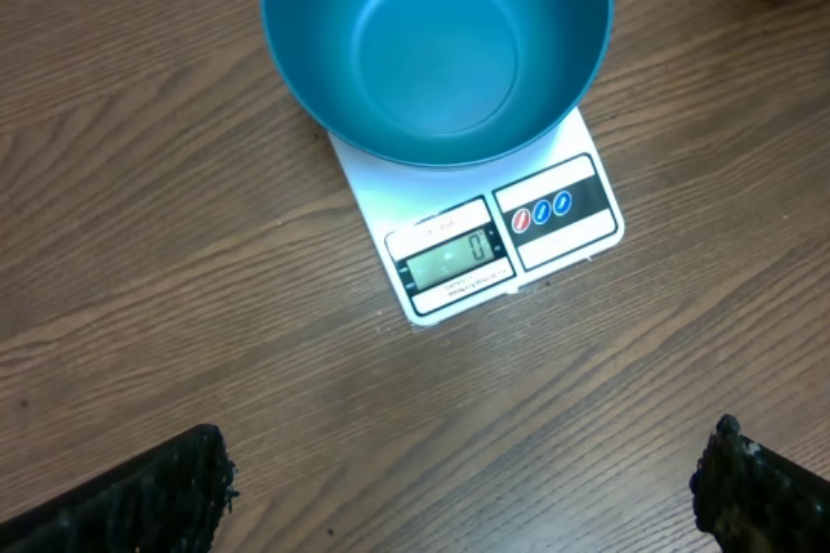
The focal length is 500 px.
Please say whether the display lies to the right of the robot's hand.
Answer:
No
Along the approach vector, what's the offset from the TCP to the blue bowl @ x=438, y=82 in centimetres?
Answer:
Around 26.1 cm
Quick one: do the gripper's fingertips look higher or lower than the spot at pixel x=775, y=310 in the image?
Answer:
Lower
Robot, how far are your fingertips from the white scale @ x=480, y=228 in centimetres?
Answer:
Around 22.7 cm
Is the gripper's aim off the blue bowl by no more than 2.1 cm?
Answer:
No
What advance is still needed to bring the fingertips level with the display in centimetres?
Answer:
Around 21.4 cm
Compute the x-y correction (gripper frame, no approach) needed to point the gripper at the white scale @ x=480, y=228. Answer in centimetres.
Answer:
Right by 0.4 cm, down by 3.8 cm
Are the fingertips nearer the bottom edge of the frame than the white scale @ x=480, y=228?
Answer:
Yes
